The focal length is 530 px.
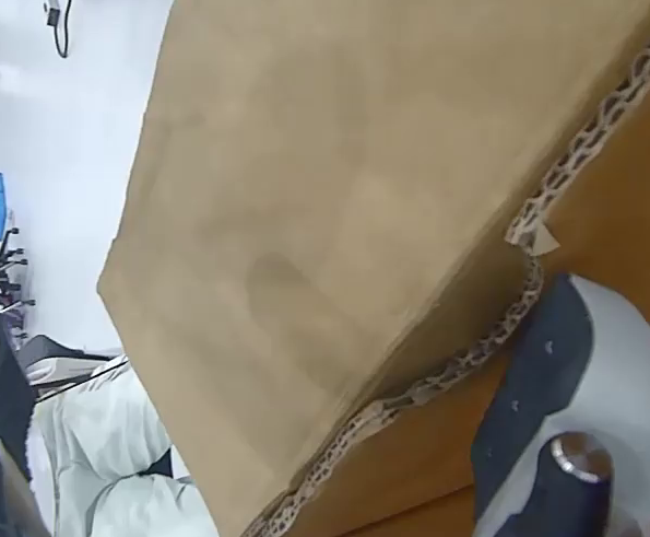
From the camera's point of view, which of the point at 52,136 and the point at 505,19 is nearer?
the point at 505,19

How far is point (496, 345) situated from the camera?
120 millimetres

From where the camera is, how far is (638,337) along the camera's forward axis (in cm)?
8.5

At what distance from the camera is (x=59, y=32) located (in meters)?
2.979

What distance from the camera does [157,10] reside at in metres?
2.023

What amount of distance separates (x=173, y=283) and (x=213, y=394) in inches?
1.53

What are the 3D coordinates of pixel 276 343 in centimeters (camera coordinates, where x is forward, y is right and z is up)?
(13.5, -1.4, -2.0)

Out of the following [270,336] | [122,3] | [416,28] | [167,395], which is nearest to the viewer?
[416,28]

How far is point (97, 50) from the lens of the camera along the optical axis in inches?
99.92

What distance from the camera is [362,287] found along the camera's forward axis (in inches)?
4.50

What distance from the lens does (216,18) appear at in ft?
0.457

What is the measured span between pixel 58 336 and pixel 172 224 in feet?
10.794

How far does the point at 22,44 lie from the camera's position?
3.550m

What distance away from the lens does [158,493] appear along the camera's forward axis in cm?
78.6

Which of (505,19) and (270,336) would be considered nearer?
(505,19)

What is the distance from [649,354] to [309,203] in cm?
7.3

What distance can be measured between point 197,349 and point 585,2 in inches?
5.17

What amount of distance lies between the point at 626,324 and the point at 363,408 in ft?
0.190

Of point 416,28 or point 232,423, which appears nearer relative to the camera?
point 416,28

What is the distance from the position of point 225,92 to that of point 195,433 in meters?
0.106

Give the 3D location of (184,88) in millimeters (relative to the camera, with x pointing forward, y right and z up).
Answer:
(153, -43, 54)

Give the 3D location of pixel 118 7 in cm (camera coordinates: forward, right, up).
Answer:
(234.3, -96.9, 121.6)

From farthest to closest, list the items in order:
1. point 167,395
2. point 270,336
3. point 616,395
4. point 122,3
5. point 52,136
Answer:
point 52,136
point 122,3
point 167,395
point 270,336
point 616,395
